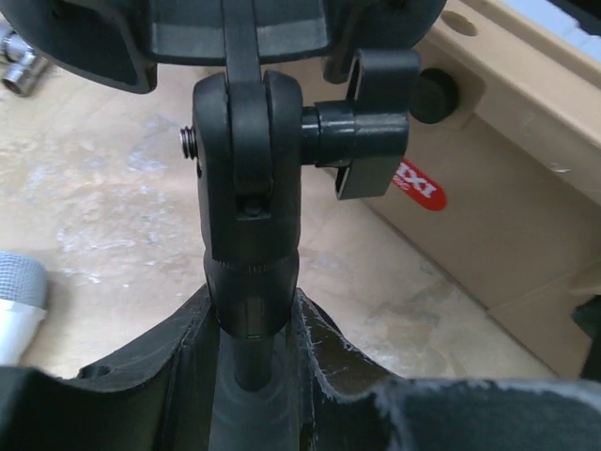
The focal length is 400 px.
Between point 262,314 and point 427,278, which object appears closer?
point 262,314

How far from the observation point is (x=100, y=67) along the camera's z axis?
0.275ft

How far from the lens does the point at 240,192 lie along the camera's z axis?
7.8 centimetres

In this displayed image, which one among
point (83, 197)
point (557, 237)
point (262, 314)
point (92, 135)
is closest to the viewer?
point (262, 314)

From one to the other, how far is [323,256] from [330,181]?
0.203 ft

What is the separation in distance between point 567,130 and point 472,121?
1.92 inches

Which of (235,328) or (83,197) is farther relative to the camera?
(83,197)

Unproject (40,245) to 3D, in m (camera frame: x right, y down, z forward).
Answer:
(-0.178, 0.014, 0.264)

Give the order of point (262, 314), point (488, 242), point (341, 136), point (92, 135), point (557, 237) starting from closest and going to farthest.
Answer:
point (341, 136) → point (262, 314) → point (557, 237) → point (488, 242) → point (92, 135)

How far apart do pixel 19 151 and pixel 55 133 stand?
2.9 centimetres

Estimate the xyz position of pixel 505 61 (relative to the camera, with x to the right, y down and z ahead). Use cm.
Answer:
(6.6, -5.3, 13.4)

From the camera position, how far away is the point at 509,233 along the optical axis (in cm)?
20.3

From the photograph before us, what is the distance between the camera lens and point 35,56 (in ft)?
1.03

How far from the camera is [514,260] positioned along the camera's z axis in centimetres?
21.4

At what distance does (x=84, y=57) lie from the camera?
0.08 meters

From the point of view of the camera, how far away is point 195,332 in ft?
0.32

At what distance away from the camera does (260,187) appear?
0.255 feet

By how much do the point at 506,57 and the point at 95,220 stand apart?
26.0cm

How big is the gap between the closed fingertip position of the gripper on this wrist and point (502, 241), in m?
0.14

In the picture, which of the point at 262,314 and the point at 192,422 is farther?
the point at 262,314

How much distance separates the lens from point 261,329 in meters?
0.12

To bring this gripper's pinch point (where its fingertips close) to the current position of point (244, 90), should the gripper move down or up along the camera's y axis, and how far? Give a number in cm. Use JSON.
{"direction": "up", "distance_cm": 4.9}

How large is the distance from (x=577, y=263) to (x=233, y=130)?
0.17 metres

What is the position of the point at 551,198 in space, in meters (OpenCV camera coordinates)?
(0.102, -0.011, 0.169)

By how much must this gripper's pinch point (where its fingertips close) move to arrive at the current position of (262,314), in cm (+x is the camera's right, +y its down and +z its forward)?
(0.7, -0.1, -3.5)

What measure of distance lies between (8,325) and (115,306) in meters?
0.06

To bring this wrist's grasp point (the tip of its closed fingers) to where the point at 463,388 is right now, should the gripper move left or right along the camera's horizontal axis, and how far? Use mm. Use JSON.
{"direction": "right", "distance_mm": 31}
